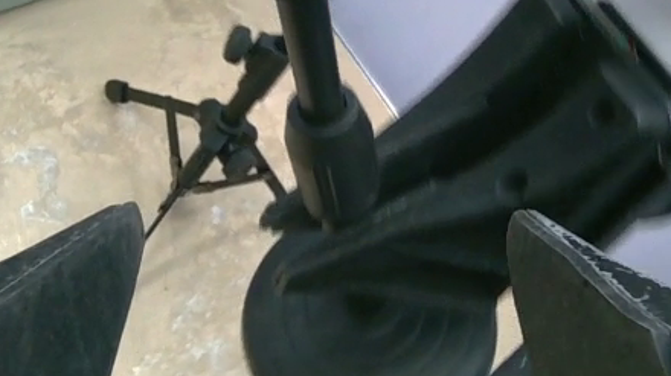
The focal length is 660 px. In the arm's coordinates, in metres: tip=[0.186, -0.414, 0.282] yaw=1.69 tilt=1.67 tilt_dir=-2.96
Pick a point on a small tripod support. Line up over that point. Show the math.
Small tripod support: pixel (227, 133)
Spot straight below the gripper: below the image
Offset right in the image ≈ 0.020 m
Offset up in the image ≈ 0.193 m
Image right, in the arm's axes = (cos(yaw), sin(yaw)) = (cos(1.69), sin(1.69)) = (-0.119, 0.993)
Image up, in the arm's axes = (-sin(yaw), cos(yaw)) = (-0.993, -0.119)
Move = offset right × image right + offset up × image up = 0.020 × (-0.119, 0.993) + 0.193 × (-0.993, -0.119) = (-0.194, -0.003) m
Goal = tip + move = (0.186, -0.414) + (-0.194, -0.003) = (-0.008, -0.417) m
Length of the move = √((-0.194)² + (-0.003)²) = 0.194 m
Already lined up (within 0.02 m)? 0.194 ≥ 0.02, so no
